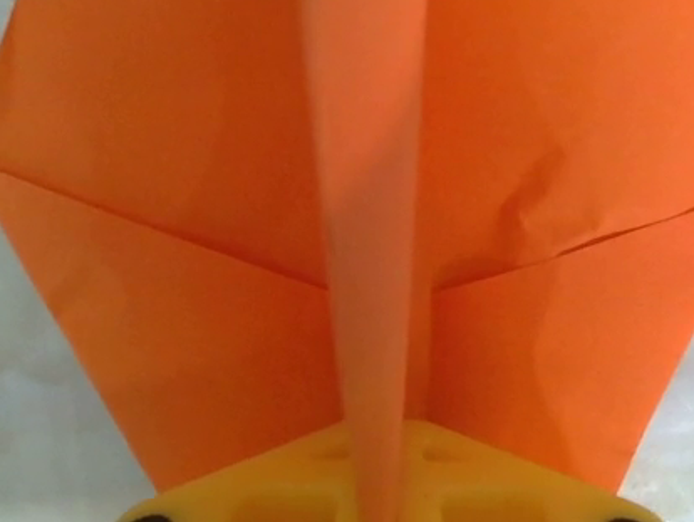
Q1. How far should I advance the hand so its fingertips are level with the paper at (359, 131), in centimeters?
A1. 1.4 cm

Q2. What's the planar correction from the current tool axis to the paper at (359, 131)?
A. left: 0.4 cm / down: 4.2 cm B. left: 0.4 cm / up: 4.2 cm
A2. B

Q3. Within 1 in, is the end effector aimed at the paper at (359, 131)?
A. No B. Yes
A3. A

